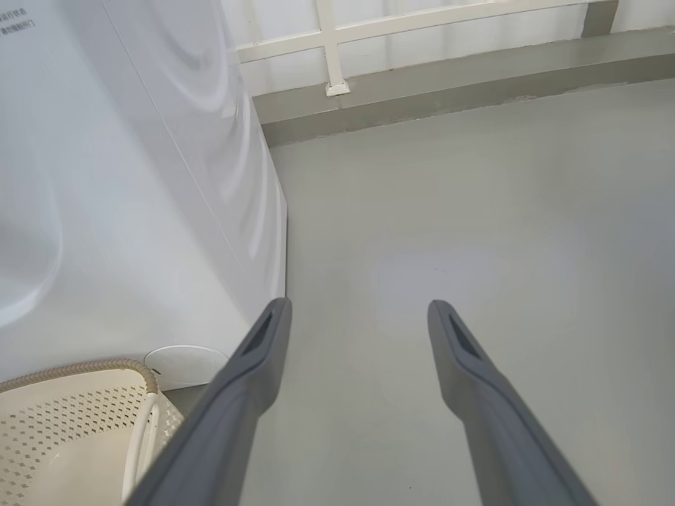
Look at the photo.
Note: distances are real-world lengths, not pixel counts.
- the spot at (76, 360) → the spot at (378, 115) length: 94.3 centimeters
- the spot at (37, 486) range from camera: 45.9 centimeters
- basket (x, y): (53, 368)
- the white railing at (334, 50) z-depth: 94.2 centimeters
